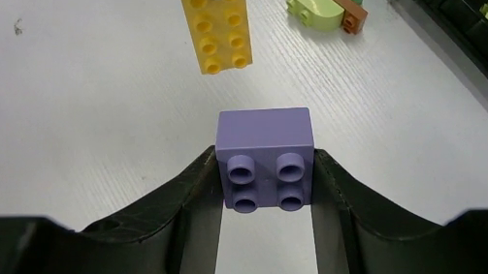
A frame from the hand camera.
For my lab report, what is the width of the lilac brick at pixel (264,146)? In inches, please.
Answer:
1.2 in.
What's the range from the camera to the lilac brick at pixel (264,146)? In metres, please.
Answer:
0.125 m.
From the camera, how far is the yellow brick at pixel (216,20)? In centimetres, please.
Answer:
19.2 cm.
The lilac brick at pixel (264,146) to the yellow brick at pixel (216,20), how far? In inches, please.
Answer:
3.5 in.
